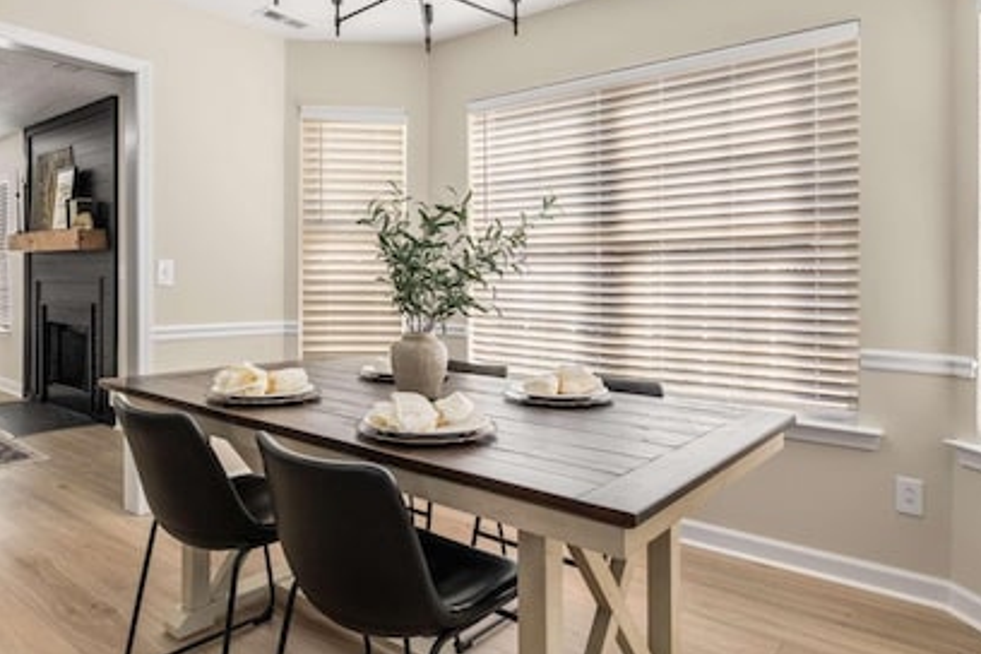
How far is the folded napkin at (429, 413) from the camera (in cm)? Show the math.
Endpoints: (364, 417), (480, 418)
Actual span ≈ 26.8 cm
Span in the image = sqrt((480 - 364)^2 + (418 - 417)^2) = 116 px
Focal length ≈ 690 px
Depth = focal length * actual span / span in the image = 690 * 26.8 / 116 = 159.4 cm
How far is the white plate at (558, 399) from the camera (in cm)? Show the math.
Endpoints: (505, 396), (611, 399)
Actual span ≈ 30.8 cm
Span in the image = sqrt((611 - 505)^2 + (399 - 396)^2) = 106 px
Depth = focal length * actual span / span in the image = 690 * 30.8 / 106 = 200.5 cm
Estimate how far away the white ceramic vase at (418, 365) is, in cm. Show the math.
Endpoints: (427, 331), (428, 399)
Actual span ≈ 20.1 cm
Span in the image = sqrt((428 - 427)^2 + (399 - 331)^2) = 68 px
Depth = focal length * actual span / span in the image = 690 * 20.1 / 68 = 204.0 cm
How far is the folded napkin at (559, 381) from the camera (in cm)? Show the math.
Endpoints: (522, 386), (601, 378)
Actual span ≈ 23.4 cm
Span in the image = sqrt((601 - 522)^2 + (386 - 378)^2) = 79 px
Depth = focal length * actual span / span in the image = 690 * 23.4 / 79 = 204.4 cm
